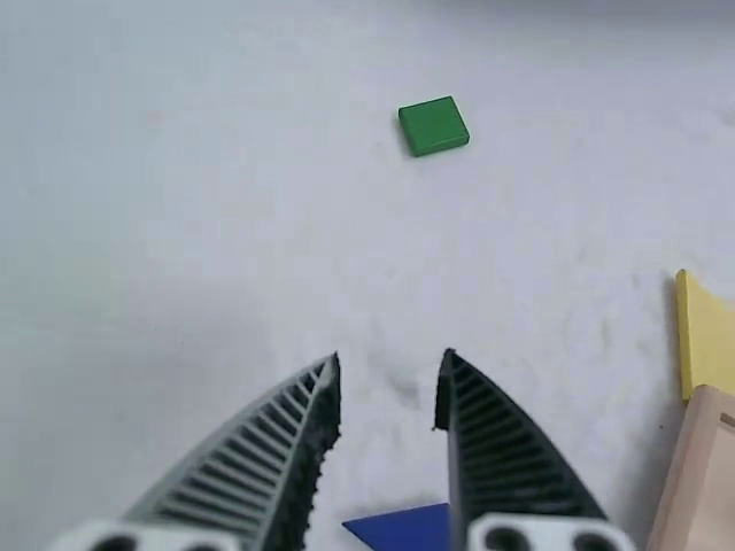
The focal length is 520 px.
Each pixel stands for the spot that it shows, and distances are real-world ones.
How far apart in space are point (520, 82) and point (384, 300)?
0.176m

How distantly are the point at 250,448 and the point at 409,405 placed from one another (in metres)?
0.164

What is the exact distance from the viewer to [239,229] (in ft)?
0.981

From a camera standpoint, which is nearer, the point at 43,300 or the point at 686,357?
the point at 686,357

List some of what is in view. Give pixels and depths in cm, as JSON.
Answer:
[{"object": "blue triangle", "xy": [402, 529], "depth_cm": 22.3}]

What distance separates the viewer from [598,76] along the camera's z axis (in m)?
0.335

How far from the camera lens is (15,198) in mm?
318

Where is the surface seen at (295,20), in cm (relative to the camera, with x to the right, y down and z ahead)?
(-5.2, -18.4, 37.5)

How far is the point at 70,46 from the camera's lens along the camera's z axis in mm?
375

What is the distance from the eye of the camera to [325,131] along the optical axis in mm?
327

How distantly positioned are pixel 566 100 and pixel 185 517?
0.326m

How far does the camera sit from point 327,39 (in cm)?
36.4

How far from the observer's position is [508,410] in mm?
106

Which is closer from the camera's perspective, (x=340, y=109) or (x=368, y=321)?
(x=368, y=321)

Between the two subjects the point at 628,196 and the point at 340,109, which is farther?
the point at 340,109

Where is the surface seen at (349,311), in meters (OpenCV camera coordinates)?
(-0.009, 0.019, 0.273)

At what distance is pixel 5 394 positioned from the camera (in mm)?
265

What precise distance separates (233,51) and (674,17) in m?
0.305
